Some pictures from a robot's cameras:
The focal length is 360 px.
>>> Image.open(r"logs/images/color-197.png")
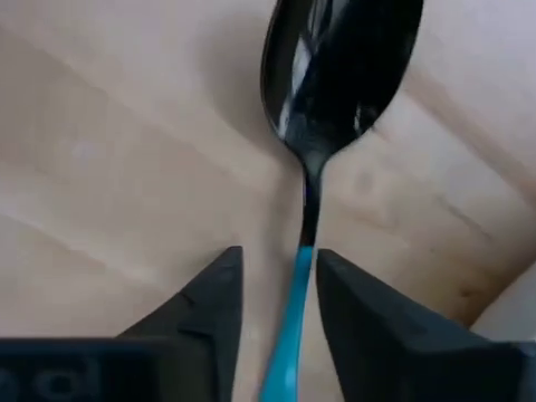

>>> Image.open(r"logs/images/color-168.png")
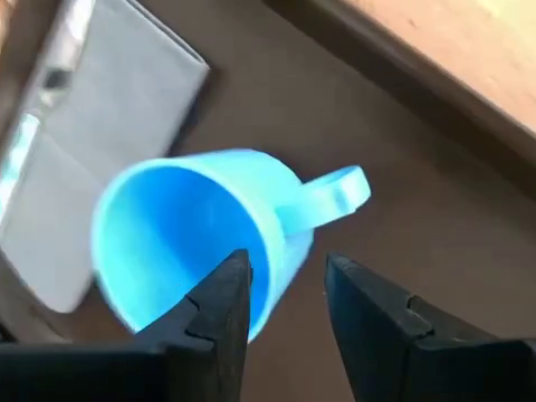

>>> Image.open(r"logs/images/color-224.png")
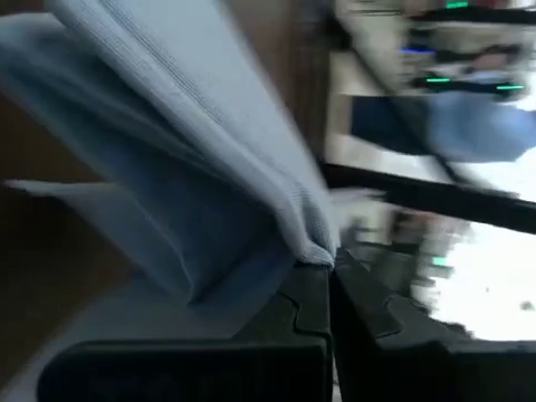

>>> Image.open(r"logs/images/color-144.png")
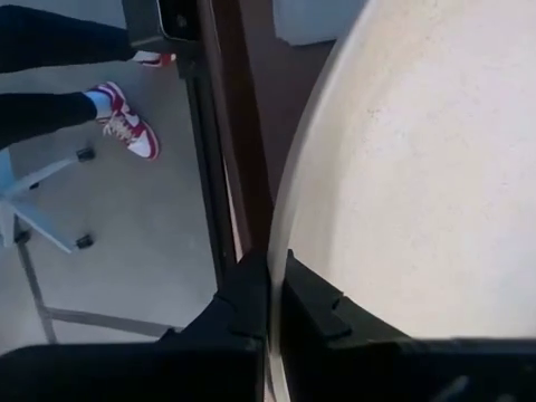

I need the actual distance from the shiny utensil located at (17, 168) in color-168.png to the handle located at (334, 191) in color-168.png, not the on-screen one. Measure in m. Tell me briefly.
0.270 meters or so.

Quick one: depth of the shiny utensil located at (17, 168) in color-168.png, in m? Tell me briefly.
About 0.282 meters from the camera.

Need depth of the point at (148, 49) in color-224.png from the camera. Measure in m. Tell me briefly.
Close to 0.086 meters.

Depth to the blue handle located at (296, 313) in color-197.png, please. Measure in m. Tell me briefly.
Its depth is about 0.118 meters.

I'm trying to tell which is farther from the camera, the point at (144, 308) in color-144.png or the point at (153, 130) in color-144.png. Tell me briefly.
The point at (144, 308) in color-144.png, by depth.

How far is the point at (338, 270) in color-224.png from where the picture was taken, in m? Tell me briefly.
The depth is 0.088 meters.

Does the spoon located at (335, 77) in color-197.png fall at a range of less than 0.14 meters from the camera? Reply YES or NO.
YES.

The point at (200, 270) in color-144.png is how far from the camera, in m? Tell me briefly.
I'd say 1.302 meters.

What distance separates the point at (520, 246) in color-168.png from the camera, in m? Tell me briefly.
I'd say 0.187 meters.

